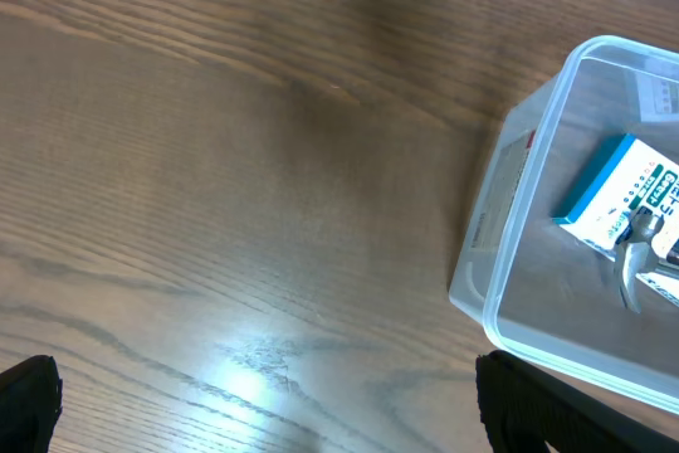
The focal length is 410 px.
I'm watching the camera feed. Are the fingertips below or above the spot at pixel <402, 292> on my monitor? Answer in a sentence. The fingertips appear below the spot at pixel <402, 292> in the picture.
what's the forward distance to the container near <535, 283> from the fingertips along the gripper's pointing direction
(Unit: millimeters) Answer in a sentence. The forward offset of the container near <535, 283> from the gripper's fingertips along the gripper's pointing direction is 195 millimeters.
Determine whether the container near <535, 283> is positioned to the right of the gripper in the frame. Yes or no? Yes
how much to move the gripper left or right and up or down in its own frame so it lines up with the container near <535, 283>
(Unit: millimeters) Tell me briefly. The gripper should go 198 millimeters right and 107 millimeters down.
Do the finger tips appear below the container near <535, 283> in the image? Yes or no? Yes.
